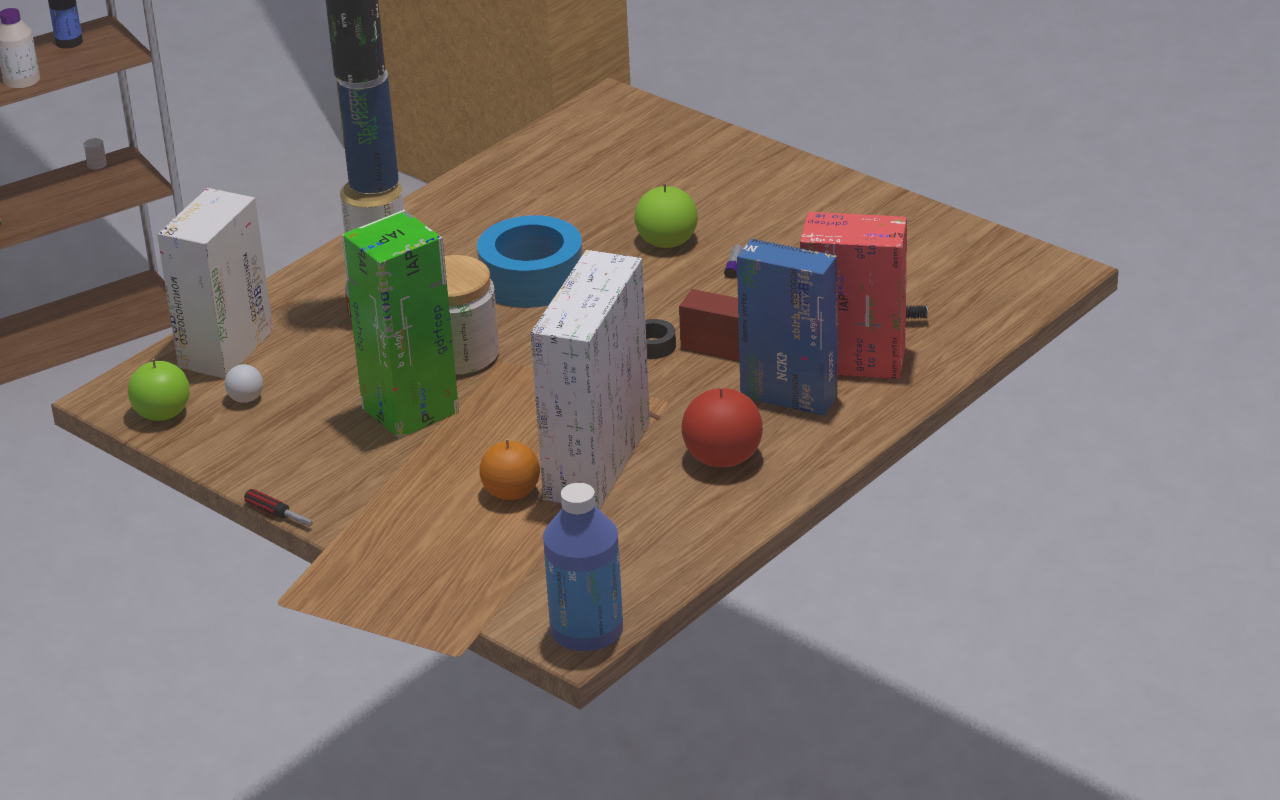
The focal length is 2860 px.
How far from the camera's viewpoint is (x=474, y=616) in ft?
8.765

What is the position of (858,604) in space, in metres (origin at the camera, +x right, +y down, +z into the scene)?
(0.307, 0.288, 4.015)

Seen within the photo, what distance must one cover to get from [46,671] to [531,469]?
4.627ft

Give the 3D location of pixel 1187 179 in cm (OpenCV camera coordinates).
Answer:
(94.6, -38.1, 493.5)

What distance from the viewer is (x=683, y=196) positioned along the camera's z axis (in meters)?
3.171

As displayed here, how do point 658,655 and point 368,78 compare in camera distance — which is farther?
point 658,655

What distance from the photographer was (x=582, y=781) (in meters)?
3.737

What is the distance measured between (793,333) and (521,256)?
42.8 centimetres

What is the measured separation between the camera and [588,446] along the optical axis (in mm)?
2759

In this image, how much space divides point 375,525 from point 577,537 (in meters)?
0.309

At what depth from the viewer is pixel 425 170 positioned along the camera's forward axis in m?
5.014

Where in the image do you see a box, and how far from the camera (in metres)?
[709,324], 2.993 metres

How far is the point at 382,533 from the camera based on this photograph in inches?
109.58

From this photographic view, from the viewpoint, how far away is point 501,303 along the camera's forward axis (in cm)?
311.5

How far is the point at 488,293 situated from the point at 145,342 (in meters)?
1.792

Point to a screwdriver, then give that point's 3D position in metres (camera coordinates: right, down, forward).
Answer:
(273, 506), at (-0.360, 0.105, 2.805)

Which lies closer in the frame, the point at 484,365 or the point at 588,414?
the point at 588,414

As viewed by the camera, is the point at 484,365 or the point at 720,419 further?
the point at 484,365

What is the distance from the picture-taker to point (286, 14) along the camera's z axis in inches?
220.26
